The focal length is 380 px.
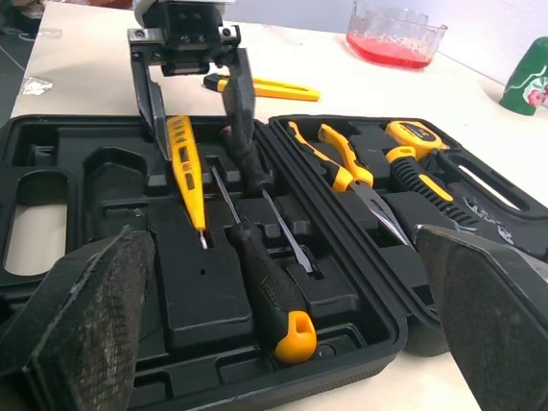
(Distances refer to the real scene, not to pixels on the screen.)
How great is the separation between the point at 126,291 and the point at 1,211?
6.08 inches

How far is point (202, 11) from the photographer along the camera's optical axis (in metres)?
0.243

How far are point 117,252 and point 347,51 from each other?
2.341ft

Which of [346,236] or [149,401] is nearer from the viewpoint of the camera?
[149,401]

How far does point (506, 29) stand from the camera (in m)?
0.703

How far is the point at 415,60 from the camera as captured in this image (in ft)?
2.205

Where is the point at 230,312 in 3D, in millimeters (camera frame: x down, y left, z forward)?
(51, 21, 178)

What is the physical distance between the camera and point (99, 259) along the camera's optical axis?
72 mm

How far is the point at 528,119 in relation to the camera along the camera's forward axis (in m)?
0.583

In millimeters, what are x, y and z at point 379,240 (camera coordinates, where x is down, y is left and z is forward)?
(23, -68, 247)

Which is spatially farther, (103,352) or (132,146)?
(132,146)

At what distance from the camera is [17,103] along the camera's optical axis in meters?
0.324

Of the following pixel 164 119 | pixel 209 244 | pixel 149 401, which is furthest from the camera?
pixel 164 119

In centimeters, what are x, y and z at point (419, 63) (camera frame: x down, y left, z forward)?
(-25.5, -26.2, 67.7)

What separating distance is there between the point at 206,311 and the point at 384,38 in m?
0.647

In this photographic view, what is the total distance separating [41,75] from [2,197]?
0.247 metres

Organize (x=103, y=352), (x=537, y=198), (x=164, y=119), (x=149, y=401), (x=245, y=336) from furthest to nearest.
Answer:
(x=537, y=198) → (x=164, y=119) → (x=245, y=336) → (x=149, y=401) → (x=103, y=352)

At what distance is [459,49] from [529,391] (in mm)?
884

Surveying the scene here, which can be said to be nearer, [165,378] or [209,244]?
[165,378]

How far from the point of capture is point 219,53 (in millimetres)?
269

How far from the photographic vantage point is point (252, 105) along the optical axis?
27.0cm

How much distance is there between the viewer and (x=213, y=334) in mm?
172

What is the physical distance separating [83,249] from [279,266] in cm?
13.9
